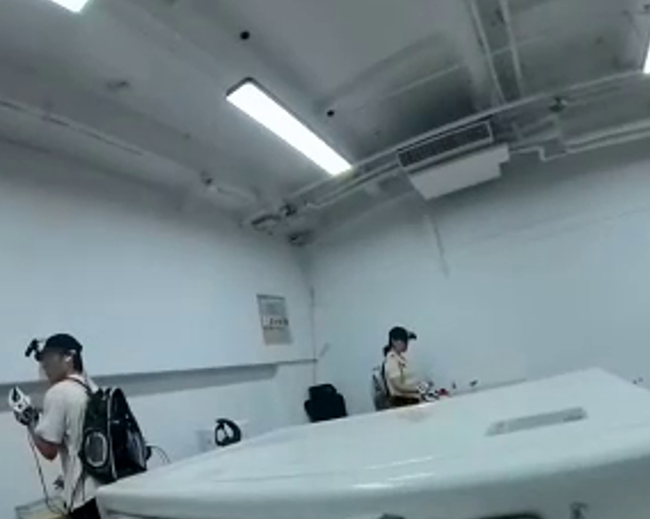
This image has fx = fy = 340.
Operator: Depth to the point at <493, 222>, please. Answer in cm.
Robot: That's 344 cm.
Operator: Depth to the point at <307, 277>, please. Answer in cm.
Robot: That's 471 cm.
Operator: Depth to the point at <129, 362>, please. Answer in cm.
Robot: That's 254 cm.
